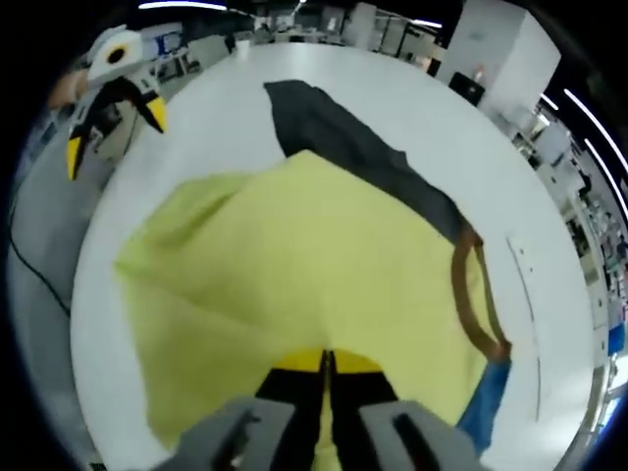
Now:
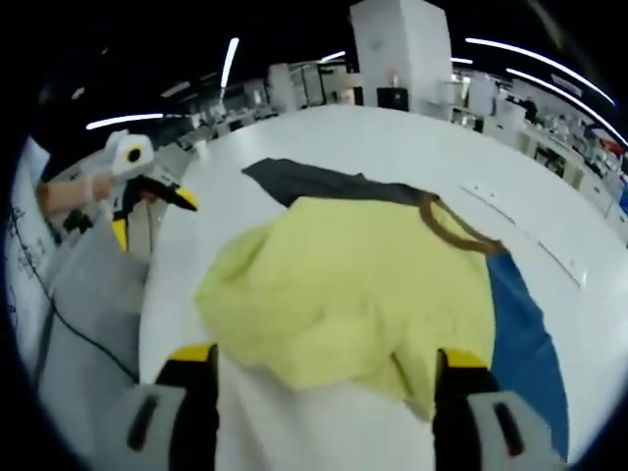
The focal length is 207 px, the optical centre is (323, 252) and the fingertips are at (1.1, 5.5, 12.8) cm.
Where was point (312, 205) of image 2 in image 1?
[317, 168]
